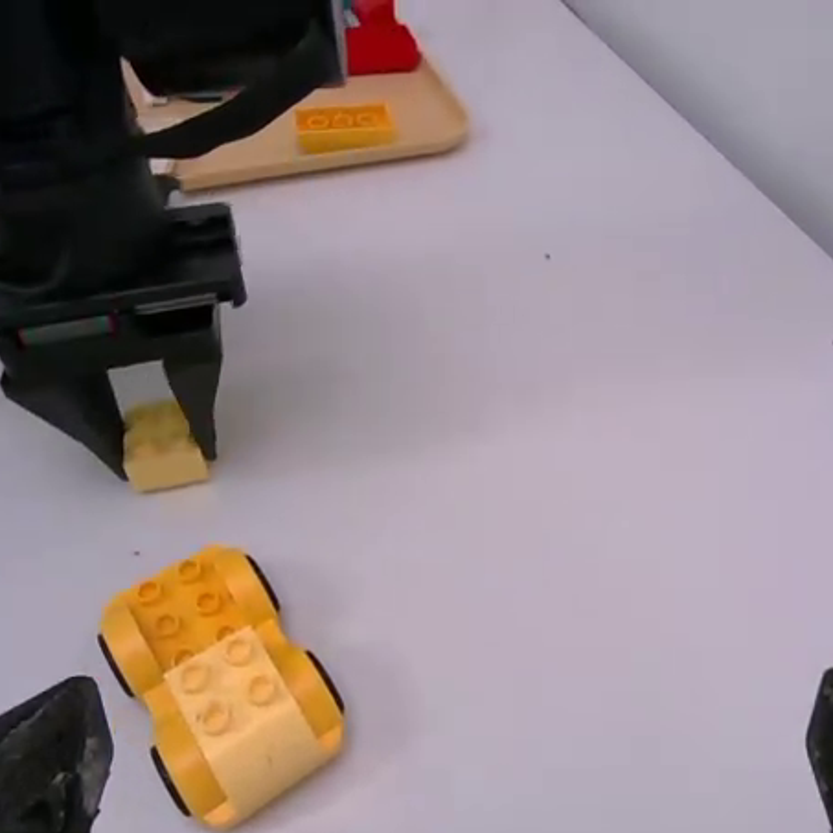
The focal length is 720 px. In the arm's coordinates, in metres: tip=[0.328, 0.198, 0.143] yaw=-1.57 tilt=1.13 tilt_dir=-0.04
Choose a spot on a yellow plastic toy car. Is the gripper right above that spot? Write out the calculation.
Yellow plastic toy car: at (247, 708)
Spot straight below the gripper: below the picture
Offset right in the picture ≈ -0.058 m
Offset up in the picture ≈ 0.047 m
Picture right, in the arm's axes = (cos(yaw), sin(yaw)) = (cos(-1.57), sin(-1.57)) = (0.001, -1.000)
Picture up, in the arm's axes = (-sin(yaw), cos(yaw)) = (1.000, 0.001)
Move = offset right · picture right + offset up · picture up = -0.058 · (0.001, -1.000) + 0.047 · (1.000, 0.001) = (0.047, 0.058) m
Target = tip + move = (0.328, 0.198) + (0.047, 0.058) = (0.375, 0.256) m
Length of the move = √(0.047² + 0.058²) = 0.075 m
Lined up (within 0.02 m)? 0.075 ≥ 0.02, so no
